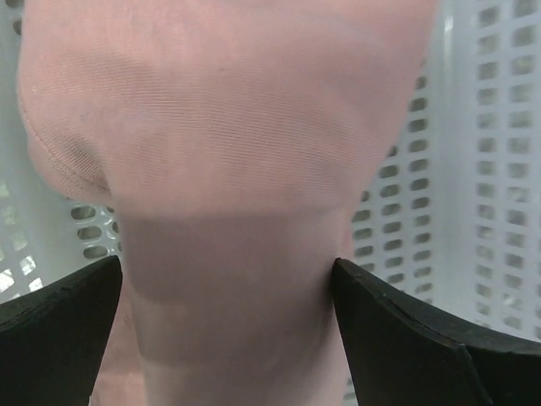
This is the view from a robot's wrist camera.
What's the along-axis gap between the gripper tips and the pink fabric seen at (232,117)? 0.4 in.
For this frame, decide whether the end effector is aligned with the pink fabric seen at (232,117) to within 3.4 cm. No.
